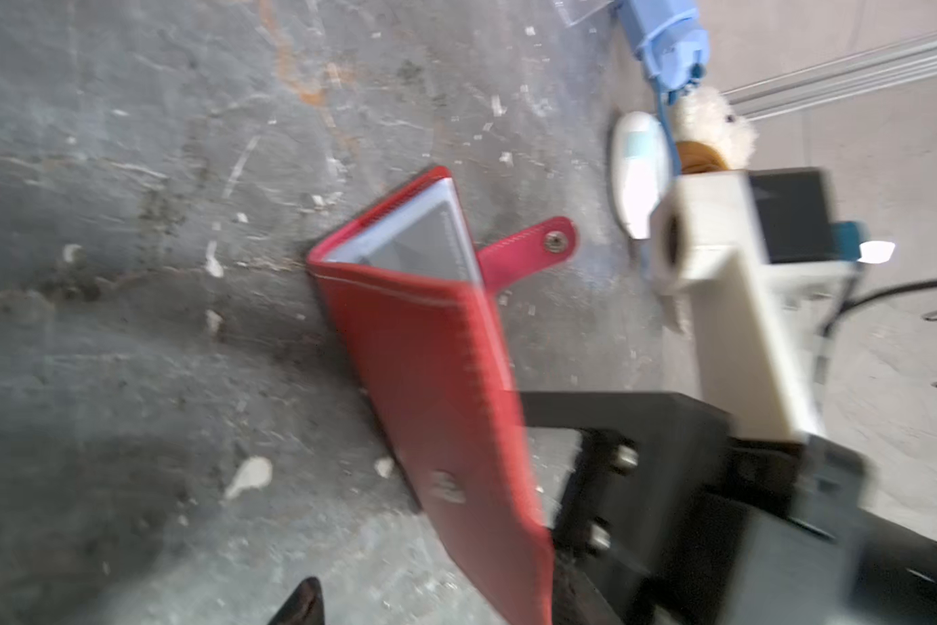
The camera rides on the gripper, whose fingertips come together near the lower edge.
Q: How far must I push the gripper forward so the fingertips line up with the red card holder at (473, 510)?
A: Approx. 29 mm
